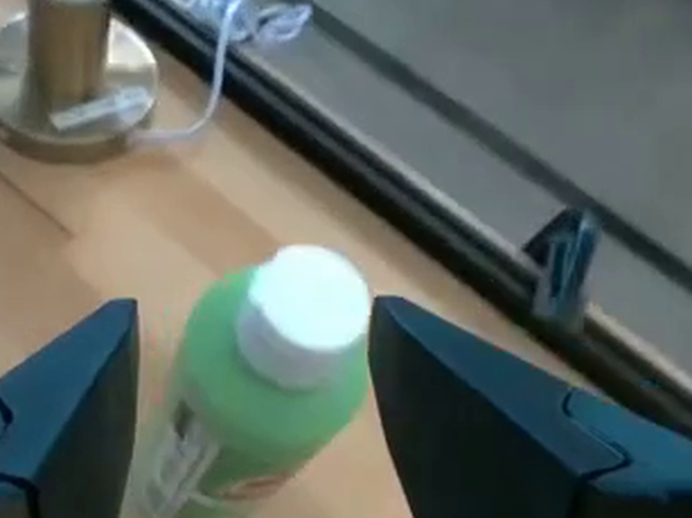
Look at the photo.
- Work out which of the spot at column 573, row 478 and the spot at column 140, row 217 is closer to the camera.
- the spot at column 573, row 478
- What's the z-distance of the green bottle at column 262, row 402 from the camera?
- 178 millimetres
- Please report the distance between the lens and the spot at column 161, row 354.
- 320 millimetres
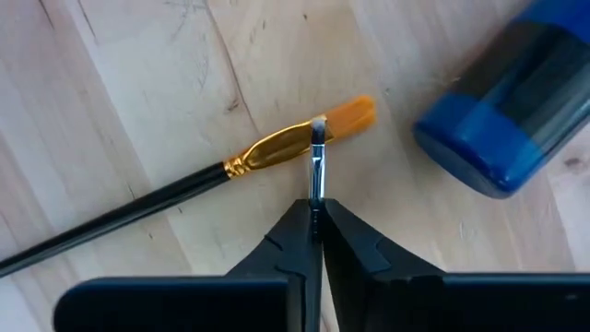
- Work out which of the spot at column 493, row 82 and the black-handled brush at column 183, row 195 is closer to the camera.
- the spot at column 493, row 82
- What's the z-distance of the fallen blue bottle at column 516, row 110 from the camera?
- 70 millimetres
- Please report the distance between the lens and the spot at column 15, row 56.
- 104 millimetres
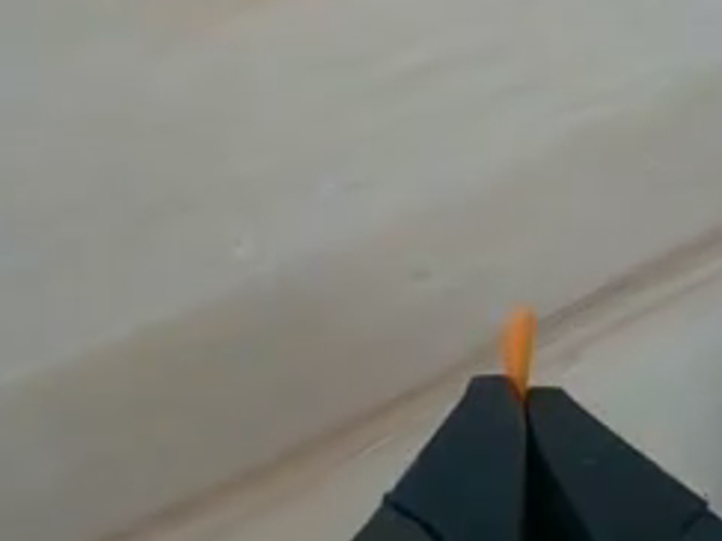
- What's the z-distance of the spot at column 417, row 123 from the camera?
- 180 millimetres
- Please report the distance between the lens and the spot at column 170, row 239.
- 174 millimetres
